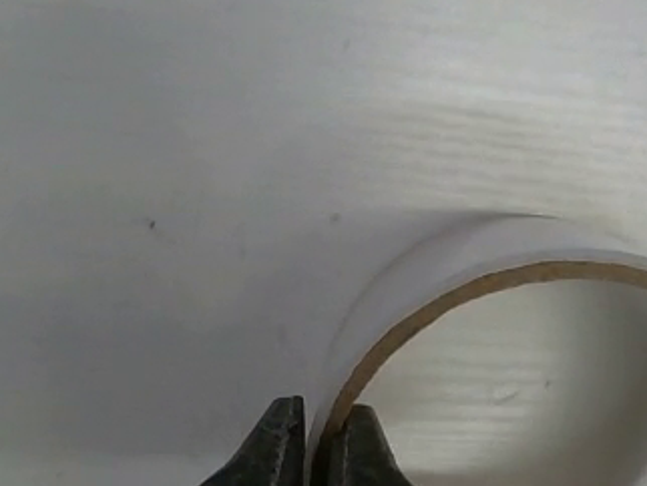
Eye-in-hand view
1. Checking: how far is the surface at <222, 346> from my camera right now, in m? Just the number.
0.166
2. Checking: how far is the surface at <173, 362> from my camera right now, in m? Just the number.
0.166
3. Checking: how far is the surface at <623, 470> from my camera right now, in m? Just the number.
0.172
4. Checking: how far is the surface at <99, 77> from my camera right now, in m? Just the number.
0.157
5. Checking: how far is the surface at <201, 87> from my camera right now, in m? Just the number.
0.158
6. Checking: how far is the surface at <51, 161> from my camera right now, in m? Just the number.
0.160
